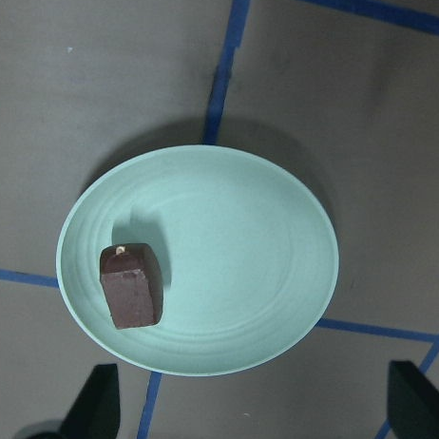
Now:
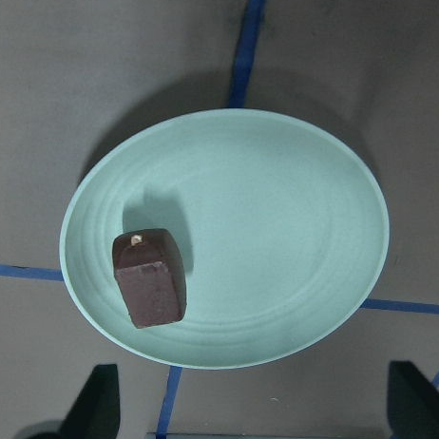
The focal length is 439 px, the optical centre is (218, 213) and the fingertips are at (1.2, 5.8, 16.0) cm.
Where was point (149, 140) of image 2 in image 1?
[136, 167]
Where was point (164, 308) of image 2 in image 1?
[141, 311]
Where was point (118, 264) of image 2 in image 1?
[103, 270]
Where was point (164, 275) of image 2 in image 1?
[142, 281]
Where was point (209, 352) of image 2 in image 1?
[185, 360]
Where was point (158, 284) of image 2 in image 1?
[136, 289]
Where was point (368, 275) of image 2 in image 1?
[323, 295]
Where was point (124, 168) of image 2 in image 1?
[115, 190]
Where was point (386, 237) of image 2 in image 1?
[335, 260]
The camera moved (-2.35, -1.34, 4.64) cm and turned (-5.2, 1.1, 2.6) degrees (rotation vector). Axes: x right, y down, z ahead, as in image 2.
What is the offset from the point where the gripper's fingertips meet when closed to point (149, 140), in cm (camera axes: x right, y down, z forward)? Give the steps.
Match in image 1: (136, 167)
Lens distortion: small
With the camera's turn undone = (136, 167) rotated by (5.2, -1.1, -2.6) degrees = (123, 130)
Shift in x = 123 - 149 = -26 px
Pixels from centre = 123 - 218 = -95 px
Depth = (focal length * move right - pixels from centre * move ahead) / shift = (439 * (-2.35) - (-95) * 4.64) / (-26) = (-1031.65 - (-440.8)) / (-26) = -590.85 / (-26) = 22.7 cm
Right of the camera = (x - centre x) * depth / focal length = (149 - 218) * 22.7 / 439 = -3.6 cm
Down from the camera = (y - centre y) * depth / focal length = (140 - 213) * 22.7 / 439 = -3.8 cm
From the fingertips = (right, down, depth) - fingertips = (-3.6, -3.8, 22.7) - (1.2, 5.8, 16.0) = (-4.8, -9.6, 6.7) cm
Would closing now pinch that exact spot? no
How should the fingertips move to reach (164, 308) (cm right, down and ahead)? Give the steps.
Match in image 1: (141, 311)
Lens distortion: small
With the camera's turn undone = (141, 311) rotated by (5.2, -1.1, -2.6) degrees = (137, 274)
Shift in y = 274 - 308 = -34 px
Pixels from centre = 274 - 213 = 61 px
Depth = (focal length * move down - pixels from centre * move ahead) / shift = (439 * (-1.34) - 61 * 4.64) / (-34) = (-588.26 - 283.04) / (-34) = -871.3 / (-34) = 25.6 cm
Right of the camera = (x - centre x) * depth / focal length = (164 - 218) * 25.6 / 439 = -3.1 cm
Down from the camera = (y - centre y) * depth / focal length = (308 - 213) * 25.6 / 439 = 5.5 cm
From the fingertips = (right, down, depth) - fingertips = (-3.1, 5.5, 25.6) - (1.2, 5.8, 16.0) = (-4.3, -0.3, 9.6) cm
Would closing now pinch that exact spot? no
